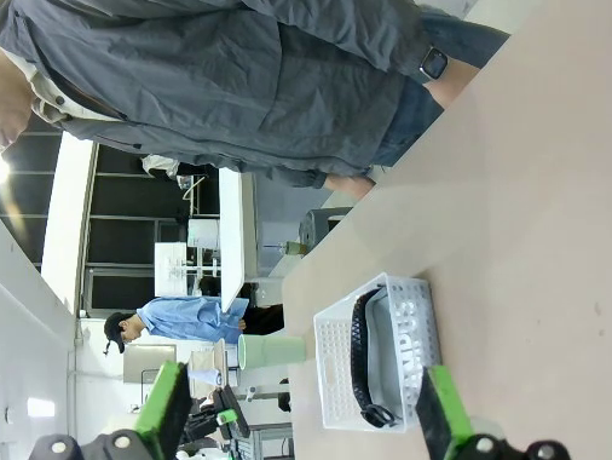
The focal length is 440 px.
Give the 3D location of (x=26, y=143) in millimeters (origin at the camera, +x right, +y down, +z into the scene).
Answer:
(-3531, -1124, 4703)

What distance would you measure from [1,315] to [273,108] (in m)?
3.291

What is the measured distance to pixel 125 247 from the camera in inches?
206.22

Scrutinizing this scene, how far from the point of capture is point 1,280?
2844mm

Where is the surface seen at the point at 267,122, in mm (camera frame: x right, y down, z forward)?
(-56, -160, 641)

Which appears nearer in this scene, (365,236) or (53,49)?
(53,49)

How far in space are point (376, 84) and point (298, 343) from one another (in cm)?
66.8

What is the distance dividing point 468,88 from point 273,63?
0.267 meters

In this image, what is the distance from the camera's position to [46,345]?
151.10 inches

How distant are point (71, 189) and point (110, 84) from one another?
16.784 ft

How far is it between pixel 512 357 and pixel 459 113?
0.307 m

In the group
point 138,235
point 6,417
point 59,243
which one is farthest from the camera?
point 138,235

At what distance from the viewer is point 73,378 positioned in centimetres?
462.4

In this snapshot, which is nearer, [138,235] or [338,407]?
[338,407]

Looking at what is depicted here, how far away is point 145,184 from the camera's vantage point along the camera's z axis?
17.977 ft

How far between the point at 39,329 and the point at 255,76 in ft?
13.558

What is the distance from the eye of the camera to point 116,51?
51.4 centimetres

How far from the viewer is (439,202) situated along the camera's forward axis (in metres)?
0.574

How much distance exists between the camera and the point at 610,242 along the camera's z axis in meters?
0.320

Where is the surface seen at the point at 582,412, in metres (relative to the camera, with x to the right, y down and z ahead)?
(0.259, 0.166, 0.326)

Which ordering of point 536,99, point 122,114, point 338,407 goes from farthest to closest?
point 338,407 → point 122,114 → point 536,99

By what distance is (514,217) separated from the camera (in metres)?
0.440

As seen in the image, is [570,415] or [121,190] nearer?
[570,415]
